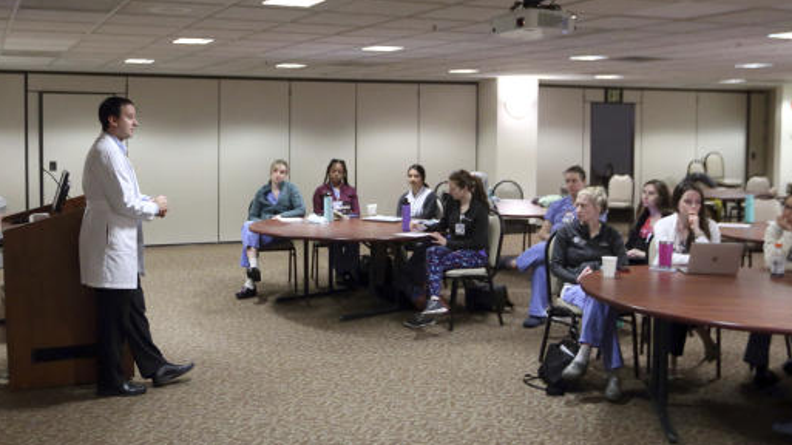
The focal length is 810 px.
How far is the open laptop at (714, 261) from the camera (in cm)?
490.6
